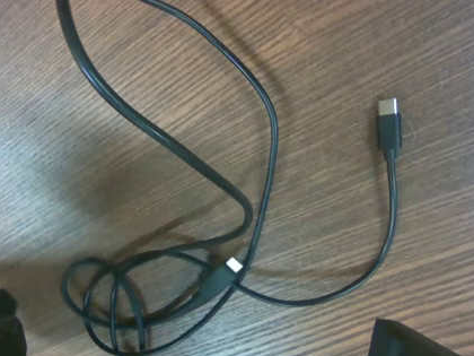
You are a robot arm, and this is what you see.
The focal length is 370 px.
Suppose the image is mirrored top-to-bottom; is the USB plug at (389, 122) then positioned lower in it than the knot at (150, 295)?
Yes.
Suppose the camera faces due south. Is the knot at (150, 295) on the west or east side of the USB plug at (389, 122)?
East.
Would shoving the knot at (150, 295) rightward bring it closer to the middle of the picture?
Yes.
